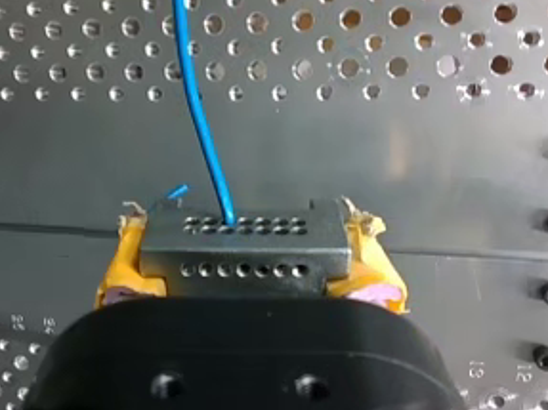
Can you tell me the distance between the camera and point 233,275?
12.9 cm

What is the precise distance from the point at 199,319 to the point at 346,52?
0.193 metres

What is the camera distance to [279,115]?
0.885 ft

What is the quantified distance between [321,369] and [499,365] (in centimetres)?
22.3

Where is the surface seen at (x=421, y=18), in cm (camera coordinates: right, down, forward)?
(6.1, -7.8, 24.6)

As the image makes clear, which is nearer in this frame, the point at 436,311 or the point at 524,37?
the point at 524,37

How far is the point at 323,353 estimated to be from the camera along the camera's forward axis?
83 mm

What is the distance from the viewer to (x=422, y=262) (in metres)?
0.271

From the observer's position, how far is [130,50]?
277mm

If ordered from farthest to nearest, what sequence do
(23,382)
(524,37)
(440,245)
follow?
(23,382) > (440,245) > (524,37)

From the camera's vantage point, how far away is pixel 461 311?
27.2cm

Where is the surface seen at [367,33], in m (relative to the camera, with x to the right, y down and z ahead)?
(0.040, -0.074, 0.252)

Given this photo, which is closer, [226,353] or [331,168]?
[226,353]

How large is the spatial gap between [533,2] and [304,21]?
9.2 centimetres

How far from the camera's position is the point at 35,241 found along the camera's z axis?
31.2 centimetres

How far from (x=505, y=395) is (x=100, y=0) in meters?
0.268

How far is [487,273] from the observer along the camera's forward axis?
26.5 centimetres

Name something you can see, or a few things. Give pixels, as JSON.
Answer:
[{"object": "connector", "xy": [243, 248]}]
